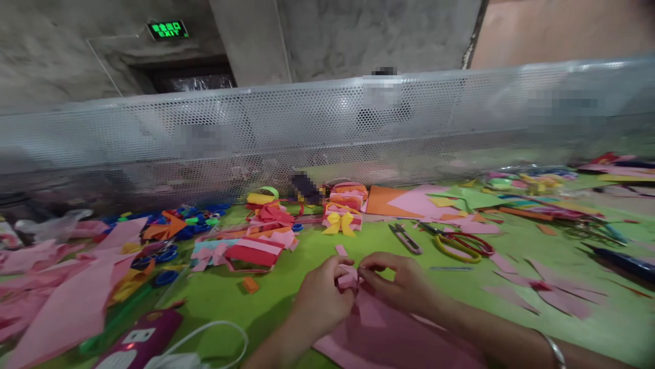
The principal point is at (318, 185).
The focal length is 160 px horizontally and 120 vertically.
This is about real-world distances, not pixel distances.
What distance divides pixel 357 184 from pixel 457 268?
0.407 metres

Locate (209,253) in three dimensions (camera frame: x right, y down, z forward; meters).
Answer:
(-0.252, 0.210, 0.373)

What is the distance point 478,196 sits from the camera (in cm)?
54.5

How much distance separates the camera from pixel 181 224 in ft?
1.550

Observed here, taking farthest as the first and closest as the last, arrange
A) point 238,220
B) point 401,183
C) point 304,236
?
point 401,183, point 238,220, point 304,236

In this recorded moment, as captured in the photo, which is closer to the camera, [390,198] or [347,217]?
[347,217]

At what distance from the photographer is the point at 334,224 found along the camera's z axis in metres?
0.442

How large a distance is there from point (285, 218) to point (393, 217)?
32.4cm

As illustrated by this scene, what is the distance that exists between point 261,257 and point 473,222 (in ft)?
1.762

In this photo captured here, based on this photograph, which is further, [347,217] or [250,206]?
[250,206]

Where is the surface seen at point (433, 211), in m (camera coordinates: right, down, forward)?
(0.352, 0.109, 0.495)

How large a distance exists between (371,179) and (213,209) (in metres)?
0.707

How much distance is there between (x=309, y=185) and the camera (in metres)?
0.633

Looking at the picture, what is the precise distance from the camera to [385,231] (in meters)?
0.422

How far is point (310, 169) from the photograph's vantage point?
2.427ft

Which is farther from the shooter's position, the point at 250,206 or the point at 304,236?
the point at 250,206

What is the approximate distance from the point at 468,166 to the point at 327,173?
2.144 ft

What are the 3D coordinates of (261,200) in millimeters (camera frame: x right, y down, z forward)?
(-208, 75, 591)

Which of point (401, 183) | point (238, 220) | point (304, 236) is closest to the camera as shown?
point (304, 236)

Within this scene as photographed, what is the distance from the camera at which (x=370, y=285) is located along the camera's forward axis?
0.227 metres

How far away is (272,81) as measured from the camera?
1503mm

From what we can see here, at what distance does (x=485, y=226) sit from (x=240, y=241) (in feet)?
1.985

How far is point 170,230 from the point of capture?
1.489 feet
